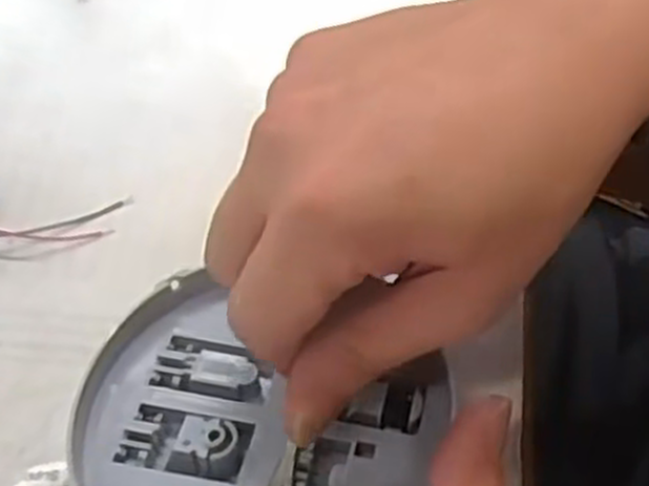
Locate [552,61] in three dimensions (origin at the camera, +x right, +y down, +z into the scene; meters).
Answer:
(0.056, -0.045, 0.200)

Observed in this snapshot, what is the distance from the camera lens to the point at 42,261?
311mm

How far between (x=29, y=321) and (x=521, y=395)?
16.4 cm

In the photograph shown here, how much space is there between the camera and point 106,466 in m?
0.249

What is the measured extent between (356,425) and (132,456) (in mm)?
62

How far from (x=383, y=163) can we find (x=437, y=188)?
0.013 meters

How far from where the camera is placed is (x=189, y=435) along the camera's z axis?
9.75 inches

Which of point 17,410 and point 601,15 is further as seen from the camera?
point 17,410

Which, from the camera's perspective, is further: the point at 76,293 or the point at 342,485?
the point at 76,293

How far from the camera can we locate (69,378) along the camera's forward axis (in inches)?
11.41

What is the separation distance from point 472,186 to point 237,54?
0.612ft

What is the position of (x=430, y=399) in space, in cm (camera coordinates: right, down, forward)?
(3.2, 4.7, 25.6)

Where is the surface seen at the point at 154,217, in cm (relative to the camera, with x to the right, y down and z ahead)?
(-5.9, -1.0, 31.5)

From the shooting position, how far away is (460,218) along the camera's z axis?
0.631 ft

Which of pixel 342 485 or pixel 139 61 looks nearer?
pixel 342 485

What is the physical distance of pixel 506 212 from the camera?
0.194m

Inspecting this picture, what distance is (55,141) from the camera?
333 millimetres

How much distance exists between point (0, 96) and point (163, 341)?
13.4 cm

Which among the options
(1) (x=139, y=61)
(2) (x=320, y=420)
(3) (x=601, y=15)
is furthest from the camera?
(1) (x=139, y=61)

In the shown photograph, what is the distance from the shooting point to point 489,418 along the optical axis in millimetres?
221

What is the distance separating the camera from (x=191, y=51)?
13.83 inches

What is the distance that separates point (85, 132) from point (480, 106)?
0.612 feet

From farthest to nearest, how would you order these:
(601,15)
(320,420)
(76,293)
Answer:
(76,293), (320,420), (601,15)
